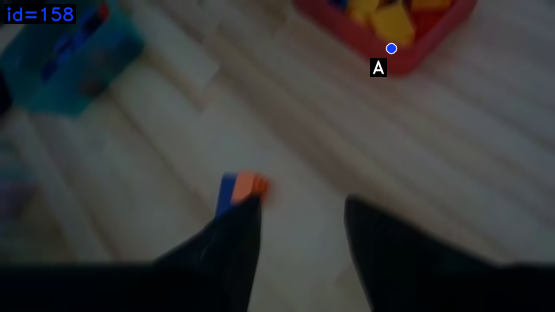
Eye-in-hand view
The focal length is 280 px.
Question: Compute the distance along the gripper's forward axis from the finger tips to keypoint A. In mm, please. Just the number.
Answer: 156

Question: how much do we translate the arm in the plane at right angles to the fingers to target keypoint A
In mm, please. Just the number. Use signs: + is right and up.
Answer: (82, 59)

